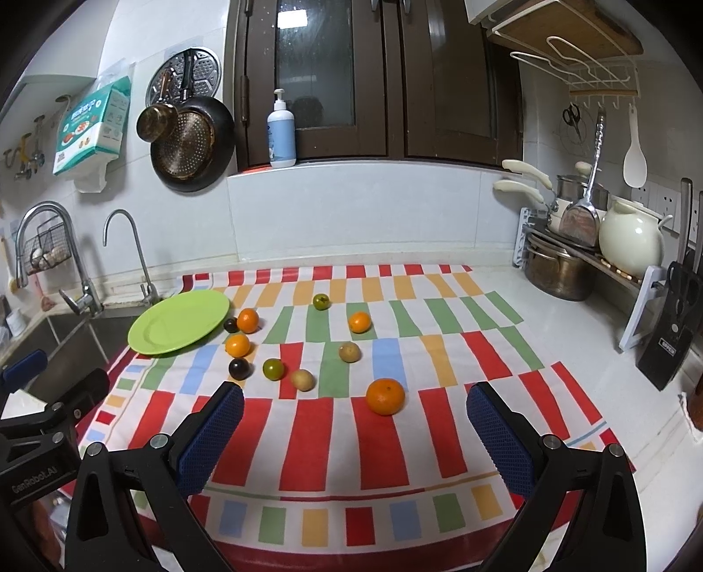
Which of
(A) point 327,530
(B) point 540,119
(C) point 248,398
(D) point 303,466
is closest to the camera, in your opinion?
(A) point 327,530

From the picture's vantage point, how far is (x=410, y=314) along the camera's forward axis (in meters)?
0.458

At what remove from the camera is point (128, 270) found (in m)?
0.578

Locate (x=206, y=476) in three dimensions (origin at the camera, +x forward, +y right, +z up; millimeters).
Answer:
(66, -50, -58)

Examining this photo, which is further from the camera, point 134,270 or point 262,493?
point 134,270

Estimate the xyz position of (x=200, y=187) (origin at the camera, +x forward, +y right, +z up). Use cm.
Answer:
(49.8, -35.0, 26.0)

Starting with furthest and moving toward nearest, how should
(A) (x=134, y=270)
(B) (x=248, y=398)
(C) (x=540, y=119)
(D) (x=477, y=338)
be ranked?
(A) (x=134, y=270), (C) (x=540, y=119), (D) (x=477, y=338), (B) (x=248, y=398)

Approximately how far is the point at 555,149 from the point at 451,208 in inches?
15.33

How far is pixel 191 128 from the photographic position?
15.74 inches

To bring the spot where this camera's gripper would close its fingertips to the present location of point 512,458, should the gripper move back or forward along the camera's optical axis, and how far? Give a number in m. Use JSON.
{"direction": "back", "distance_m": 0.065}

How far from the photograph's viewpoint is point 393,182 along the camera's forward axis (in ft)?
1.811

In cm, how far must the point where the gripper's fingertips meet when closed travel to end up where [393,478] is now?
15.1

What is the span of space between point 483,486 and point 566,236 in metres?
0.533

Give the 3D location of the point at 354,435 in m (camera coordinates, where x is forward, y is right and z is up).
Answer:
(0.256, -0.001, -0.136)

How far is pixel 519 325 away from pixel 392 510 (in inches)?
14.29

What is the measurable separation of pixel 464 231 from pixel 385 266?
222mm

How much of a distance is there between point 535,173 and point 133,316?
3.330ft

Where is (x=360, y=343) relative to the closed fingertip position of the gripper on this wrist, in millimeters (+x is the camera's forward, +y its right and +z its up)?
(263, 6, -22)

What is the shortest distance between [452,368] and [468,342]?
6.9 centimetres

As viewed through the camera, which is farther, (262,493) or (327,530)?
(262,493)

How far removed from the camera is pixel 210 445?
73 millimetres

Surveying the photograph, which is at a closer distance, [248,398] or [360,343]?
[248,398]

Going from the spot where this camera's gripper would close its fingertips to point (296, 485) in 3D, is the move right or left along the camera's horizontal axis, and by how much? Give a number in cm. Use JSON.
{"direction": "left", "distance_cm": 5.5}

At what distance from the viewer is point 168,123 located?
370mm

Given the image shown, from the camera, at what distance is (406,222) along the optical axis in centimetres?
60.0

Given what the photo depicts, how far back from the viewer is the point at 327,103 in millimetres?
519

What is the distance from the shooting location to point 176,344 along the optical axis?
37.4cm
